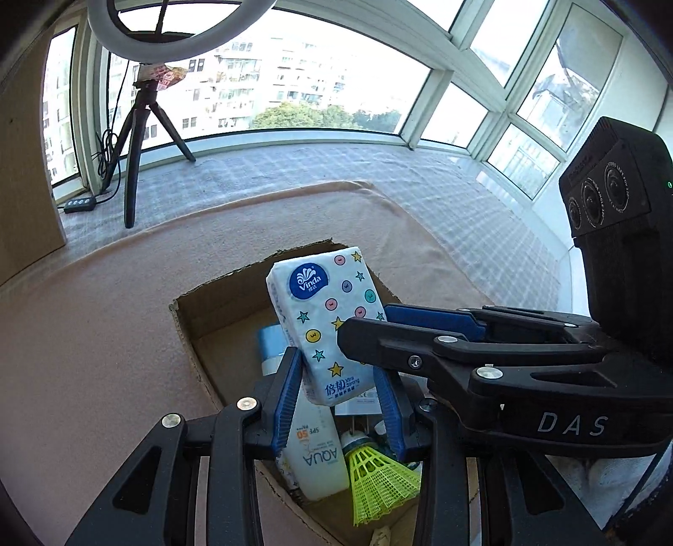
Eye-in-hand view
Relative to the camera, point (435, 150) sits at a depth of 92.8cm.
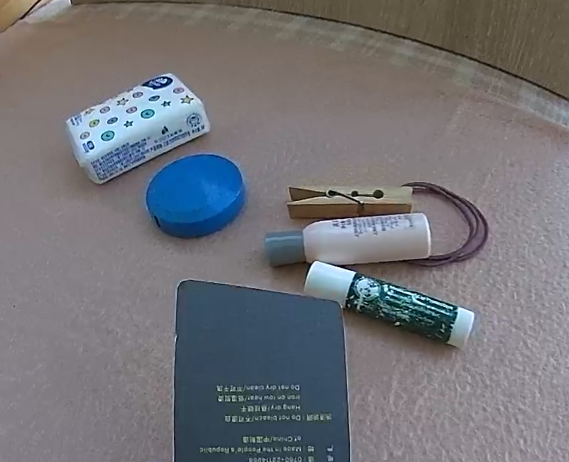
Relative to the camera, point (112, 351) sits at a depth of 19.0cm.
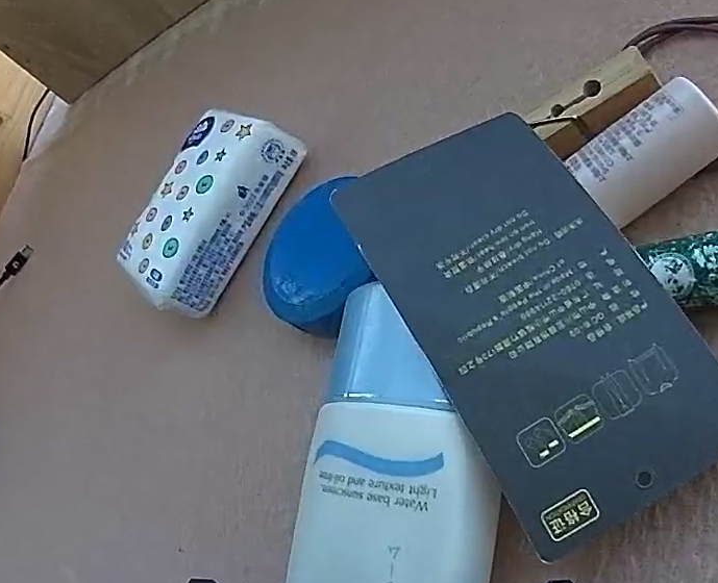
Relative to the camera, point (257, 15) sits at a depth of 33.2cm.
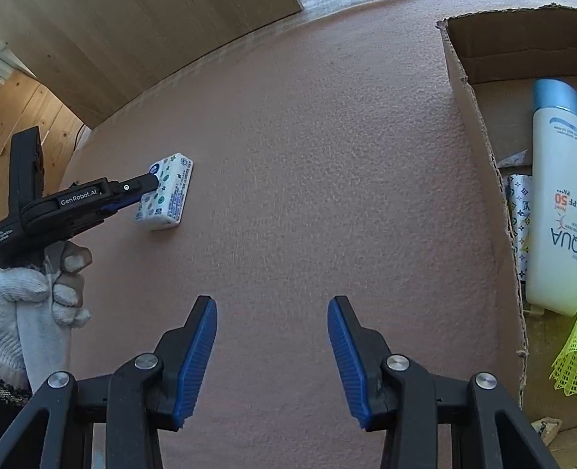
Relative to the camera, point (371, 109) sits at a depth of 22.9cm.
